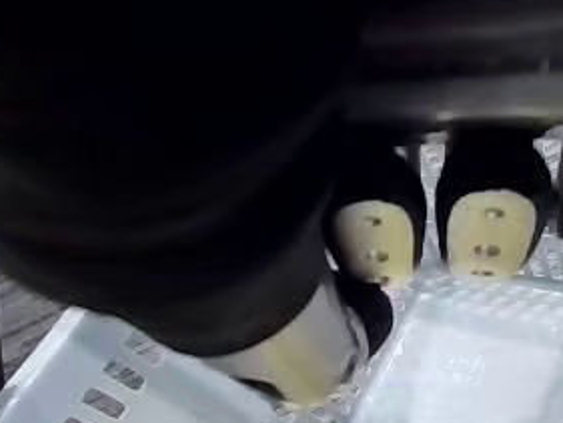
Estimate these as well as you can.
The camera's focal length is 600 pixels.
1. Distance of the spot at pixel x=465, y=109 from camera < 0.042m? (yes/no)
no
2. The spot at pixel x=545, y=179 is it farther from camera than the spot at pixel x=61, y=349? (yes/no)
no
3. What's nearer the camera in this picture, the spot at pixel x=103, y=311 or the spot at pixel x=535, y=385?
the spot at pixel x=103, y=311
4. What's the z-distance of the spot at pixel x=61, y=375 from the camera (metres)?
0.256m
5. What distance separates the spot at pixel x=351, y=81 from the camera (metres)?
0.068m
